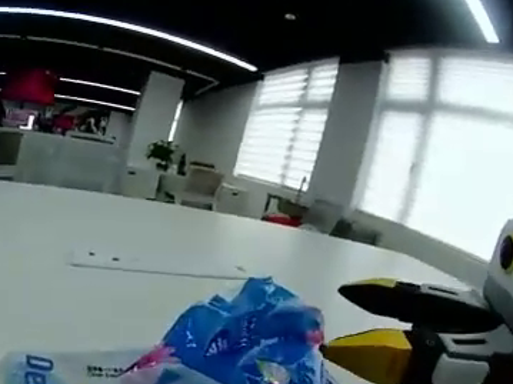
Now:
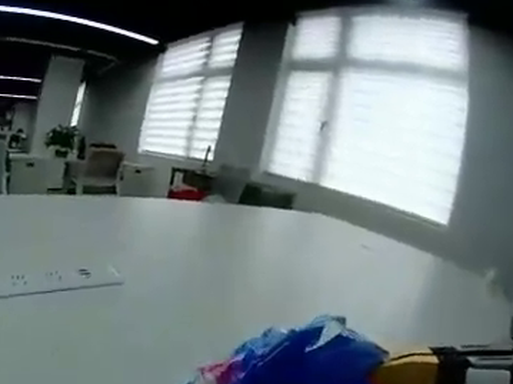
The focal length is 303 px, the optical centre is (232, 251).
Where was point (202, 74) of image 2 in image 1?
[299, 106]
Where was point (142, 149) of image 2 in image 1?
[238, 172]
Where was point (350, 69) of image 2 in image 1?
[439, 112]
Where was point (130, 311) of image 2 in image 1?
hidden
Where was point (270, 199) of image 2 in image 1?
[359, 235]
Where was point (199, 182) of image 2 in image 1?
[293, 210]
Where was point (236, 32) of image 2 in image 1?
[332, 66]
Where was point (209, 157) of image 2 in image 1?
[303, 188]
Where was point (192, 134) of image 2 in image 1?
[287, 164]
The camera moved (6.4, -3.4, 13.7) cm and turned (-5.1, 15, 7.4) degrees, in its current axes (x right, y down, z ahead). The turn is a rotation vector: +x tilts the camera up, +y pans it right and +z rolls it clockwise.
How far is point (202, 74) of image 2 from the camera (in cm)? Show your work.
In image 1: (299, 106)
Lens distortion: too large to triangulate
Depth ≈ 332.0 cm
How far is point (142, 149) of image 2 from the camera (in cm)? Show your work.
In image 1: (238, 172)
Lens distortion: too large to triangulate
Depth ≈ 418.1 cm
